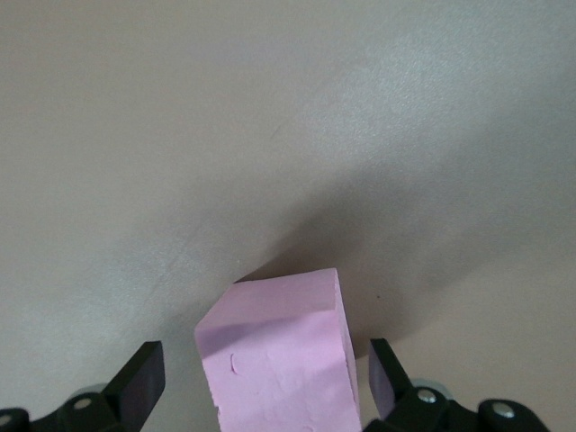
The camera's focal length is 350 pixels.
1. From the camera, how far is the spot at <401, 36>, in mm? Digits only.
177
2. Range to the spot at <214, 154>, in mm? Digits only.
198
3. Estimate the camera's range to the spot at <398, 175>. In mm, please. Digits only.
188
4. Of the spot at <121, 395> and the spot at <254, 185>, which is a longer way from the camera?
spot at <254, 185>
5. Estimate the true distance between the spot at <557, 144> and the spot at <254, 185>. In mm, please. Digits only.
160
